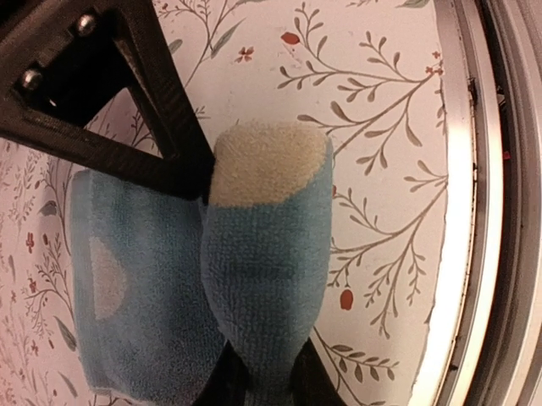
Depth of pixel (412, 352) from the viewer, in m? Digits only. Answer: 0.097
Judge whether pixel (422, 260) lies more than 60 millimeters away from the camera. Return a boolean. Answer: true
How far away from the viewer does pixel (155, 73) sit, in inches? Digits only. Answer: 3.0
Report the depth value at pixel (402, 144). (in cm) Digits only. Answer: 11.1
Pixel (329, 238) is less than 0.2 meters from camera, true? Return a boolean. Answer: true
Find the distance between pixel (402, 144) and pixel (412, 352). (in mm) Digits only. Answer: 88
